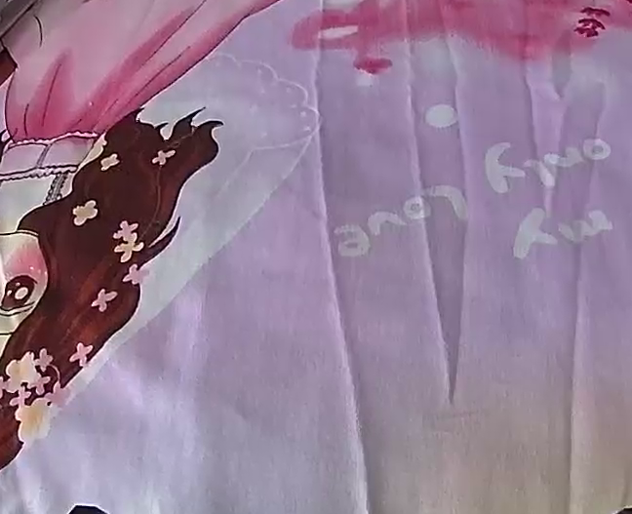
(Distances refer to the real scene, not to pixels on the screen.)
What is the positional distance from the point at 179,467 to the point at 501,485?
0.104 metres

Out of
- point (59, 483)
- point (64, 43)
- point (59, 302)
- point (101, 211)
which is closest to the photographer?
point (59, 483)

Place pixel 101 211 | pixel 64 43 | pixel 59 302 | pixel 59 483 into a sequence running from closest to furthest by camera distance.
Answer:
pixel 59 483, pixel 59 302, pixel 101 211, pixel 64 43

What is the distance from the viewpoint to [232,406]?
195 mm

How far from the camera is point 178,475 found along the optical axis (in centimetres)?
18.4

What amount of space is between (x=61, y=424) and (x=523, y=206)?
19.5cm

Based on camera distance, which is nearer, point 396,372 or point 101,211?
point 396,372

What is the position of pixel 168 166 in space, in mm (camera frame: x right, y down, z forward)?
(-67, -42, 268)

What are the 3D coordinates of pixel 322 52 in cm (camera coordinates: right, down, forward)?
(0.2, -10.6, 29.8)

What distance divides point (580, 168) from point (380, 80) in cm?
10.2

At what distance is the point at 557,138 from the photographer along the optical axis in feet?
0.804

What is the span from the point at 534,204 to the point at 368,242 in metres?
0.068

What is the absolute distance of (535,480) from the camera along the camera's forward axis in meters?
0.166

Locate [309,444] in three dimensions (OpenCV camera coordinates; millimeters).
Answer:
(-2, 59, 185)

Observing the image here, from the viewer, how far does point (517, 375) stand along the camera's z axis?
0.187m

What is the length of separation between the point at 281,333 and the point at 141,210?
9.2 cm

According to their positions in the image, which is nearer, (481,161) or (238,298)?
(238,298)

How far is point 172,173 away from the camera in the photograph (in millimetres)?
264

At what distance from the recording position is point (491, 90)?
26.6 cm

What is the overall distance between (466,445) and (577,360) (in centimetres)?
4.9

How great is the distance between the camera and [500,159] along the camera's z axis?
0.794ft

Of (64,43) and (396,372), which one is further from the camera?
(64,43)

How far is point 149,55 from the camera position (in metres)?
0.325
